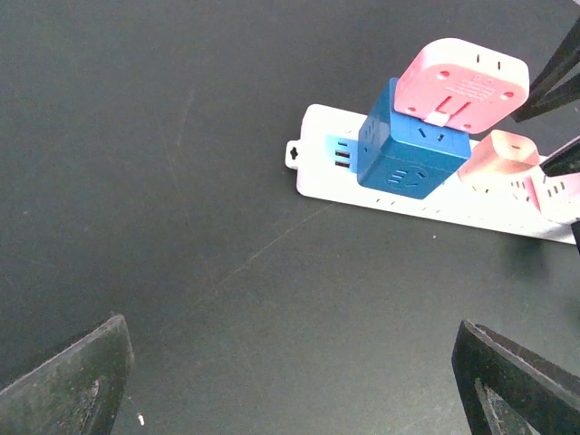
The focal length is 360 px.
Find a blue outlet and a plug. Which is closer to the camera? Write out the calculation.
Blue outlet: pixel (408, 156), depth ≈ 23.9 cm
Plug: pixel (459, 85), depth ≈ 20.0 cm
Compare the depths: 20.0 < 23.9
Closer: plug
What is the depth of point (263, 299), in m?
0.253
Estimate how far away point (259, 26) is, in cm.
38.2
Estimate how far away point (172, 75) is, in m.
0.326
